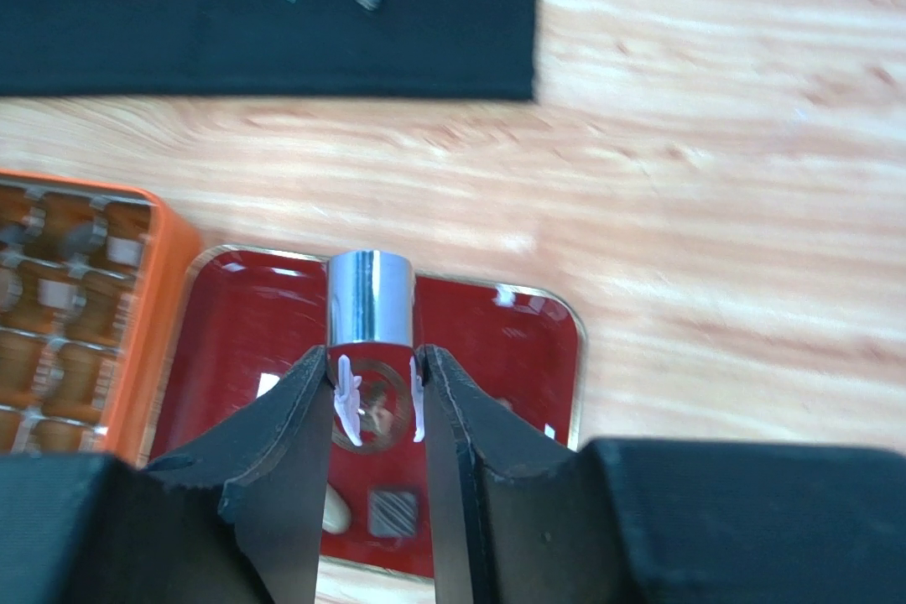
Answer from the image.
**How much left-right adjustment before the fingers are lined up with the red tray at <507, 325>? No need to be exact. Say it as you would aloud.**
right eight centimetres

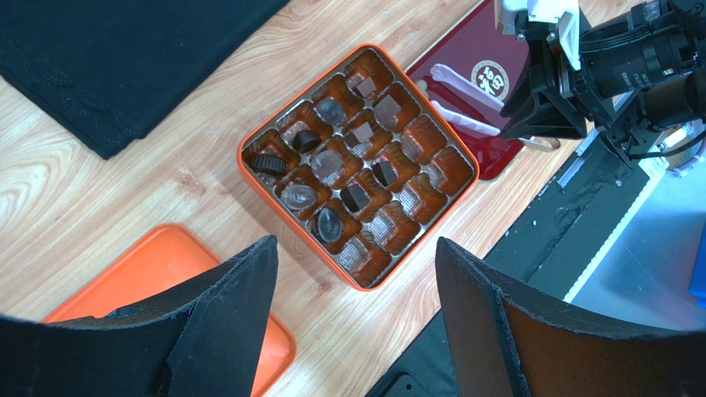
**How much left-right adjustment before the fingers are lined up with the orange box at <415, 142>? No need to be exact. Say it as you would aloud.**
right six centimetres

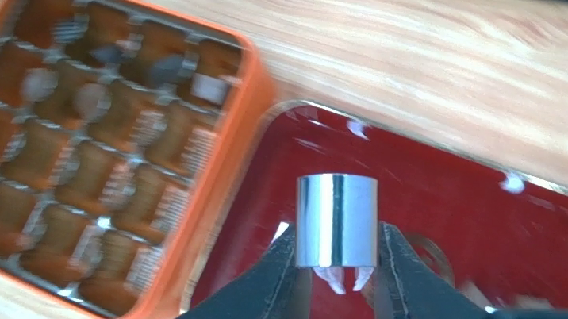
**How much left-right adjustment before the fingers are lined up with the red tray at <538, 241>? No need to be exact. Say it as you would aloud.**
right twelve centimetres

